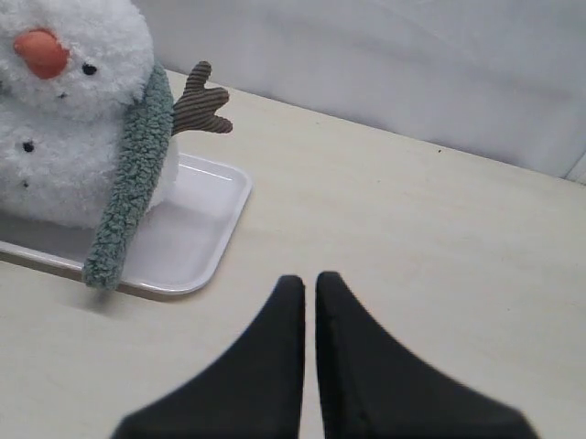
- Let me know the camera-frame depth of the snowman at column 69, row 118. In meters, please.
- 0.307 meters
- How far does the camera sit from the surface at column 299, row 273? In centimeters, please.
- 39.4 centimeters
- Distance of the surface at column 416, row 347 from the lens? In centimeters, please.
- 35.7 centimeters
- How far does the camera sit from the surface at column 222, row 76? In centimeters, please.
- 70.1 centimeters
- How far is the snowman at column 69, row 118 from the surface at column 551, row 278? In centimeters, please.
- 47.5 centimeters
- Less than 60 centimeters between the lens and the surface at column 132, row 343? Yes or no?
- yes
